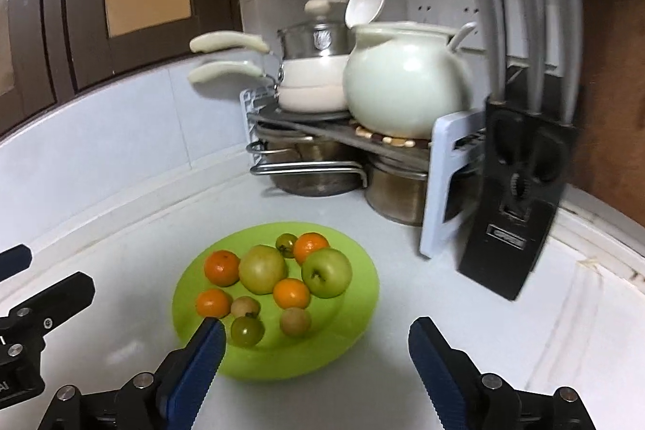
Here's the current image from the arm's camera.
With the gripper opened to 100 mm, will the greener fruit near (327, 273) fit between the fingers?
yep
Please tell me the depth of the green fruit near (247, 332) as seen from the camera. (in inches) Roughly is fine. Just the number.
10
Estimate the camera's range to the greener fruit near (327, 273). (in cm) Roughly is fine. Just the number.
28
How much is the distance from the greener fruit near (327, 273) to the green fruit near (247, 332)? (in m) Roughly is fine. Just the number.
0.09
